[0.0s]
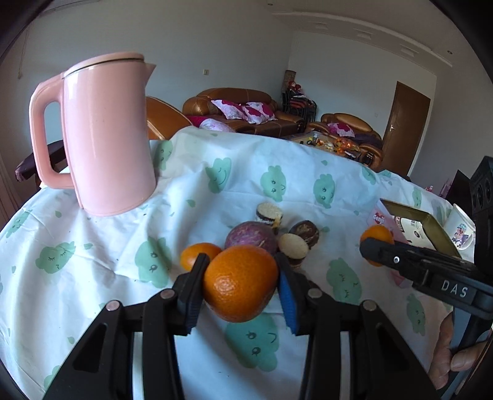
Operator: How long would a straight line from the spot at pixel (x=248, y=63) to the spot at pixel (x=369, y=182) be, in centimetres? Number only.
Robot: 353
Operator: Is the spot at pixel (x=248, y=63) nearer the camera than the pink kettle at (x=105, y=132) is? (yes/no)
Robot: no
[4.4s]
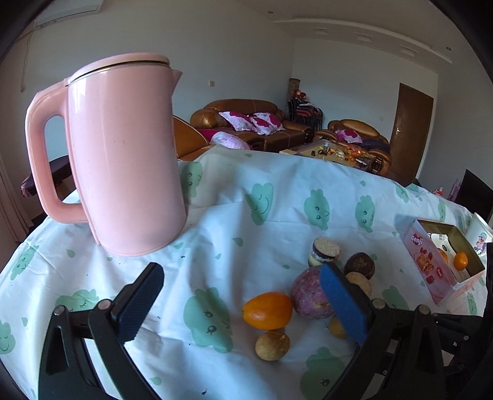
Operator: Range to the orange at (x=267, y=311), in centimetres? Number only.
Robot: 13
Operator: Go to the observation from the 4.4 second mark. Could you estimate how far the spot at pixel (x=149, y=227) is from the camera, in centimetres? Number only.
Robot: 19
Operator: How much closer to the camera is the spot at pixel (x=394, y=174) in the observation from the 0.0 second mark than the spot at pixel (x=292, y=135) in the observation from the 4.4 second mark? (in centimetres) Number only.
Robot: 243
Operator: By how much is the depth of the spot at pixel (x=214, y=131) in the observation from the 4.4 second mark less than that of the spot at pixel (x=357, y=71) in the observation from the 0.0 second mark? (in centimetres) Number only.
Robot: 133
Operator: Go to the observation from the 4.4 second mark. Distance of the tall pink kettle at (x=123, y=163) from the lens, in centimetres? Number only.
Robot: 15
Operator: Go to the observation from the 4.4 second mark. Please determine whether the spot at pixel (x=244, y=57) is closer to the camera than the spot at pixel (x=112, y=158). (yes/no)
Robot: no
